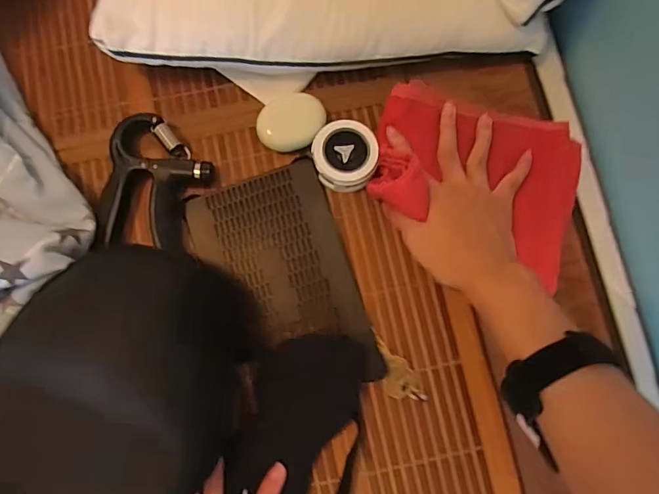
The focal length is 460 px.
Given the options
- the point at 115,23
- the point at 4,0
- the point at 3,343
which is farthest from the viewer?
the point at 4,0

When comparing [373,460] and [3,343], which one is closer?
[3,343]

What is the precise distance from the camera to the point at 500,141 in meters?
0.427

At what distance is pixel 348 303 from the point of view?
41.5 centimetres

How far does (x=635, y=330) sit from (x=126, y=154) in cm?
49.8

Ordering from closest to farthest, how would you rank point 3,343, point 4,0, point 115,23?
point 3,343, point 115,23, point 4,0

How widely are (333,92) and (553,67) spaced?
0.757ft

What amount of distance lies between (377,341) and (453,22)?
29.4 cm

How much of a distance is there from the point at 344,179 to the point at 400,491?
0.892 ft

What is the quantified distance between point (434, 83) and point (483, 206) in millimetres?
150

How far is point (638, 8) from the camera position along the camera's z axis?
0.504 m

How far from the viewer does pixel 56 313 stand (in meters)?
0.341

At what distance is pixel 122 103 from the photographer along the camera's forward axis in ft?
1.463

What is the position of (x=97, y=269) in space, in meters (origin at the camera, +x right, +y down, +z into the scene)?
(-0.174, 0.017, 0.348)

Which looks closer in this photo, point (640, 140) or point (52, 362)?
point (52, 362)

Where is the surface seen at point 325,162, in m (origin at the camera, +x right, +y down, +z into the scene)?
(-0.004, -0.075, 0.414)

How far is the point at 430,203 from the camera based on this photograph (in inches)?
15.07

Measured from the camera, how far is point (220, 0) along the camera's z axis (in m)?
0.395

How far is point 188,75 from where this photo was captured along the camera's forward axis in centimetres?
45.5

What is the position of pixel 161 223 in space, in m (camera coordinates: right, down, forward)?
(-0.150, -0.021, 0.415)

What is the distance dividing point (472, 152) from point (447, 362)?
0.628 feet

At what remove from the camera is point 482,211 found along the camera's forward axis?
0.378 metres

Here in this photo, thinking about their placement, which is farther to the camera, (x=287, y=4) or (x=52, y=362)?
(x=287, y=4)
